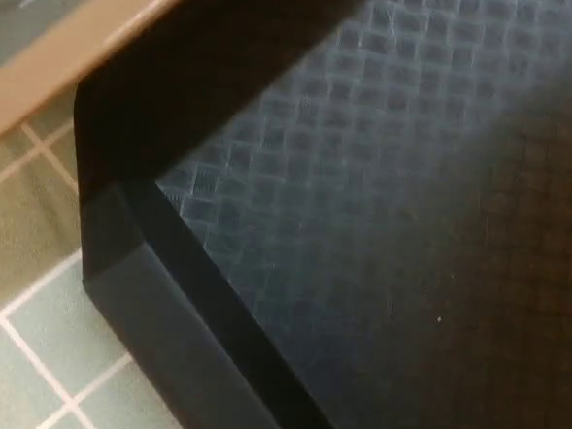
- how far away is the tray floor @ (x=401, y=176) from the camera in this shot
Give it in m.
- 0.314 m
- Depth estimate for the point at (x=296, y=66), please. Give it in m.
- 0.319 m
- Camera-to-point at (x=218, y=103) range (m)?
- 0.319 m
- What distance is the point at (x=158, y=425) from the camera at (m)?
- 0.308 m
- Looking at this photo, what's the depth of the point at (x=361, y=154) (m)?
- 0.315 m
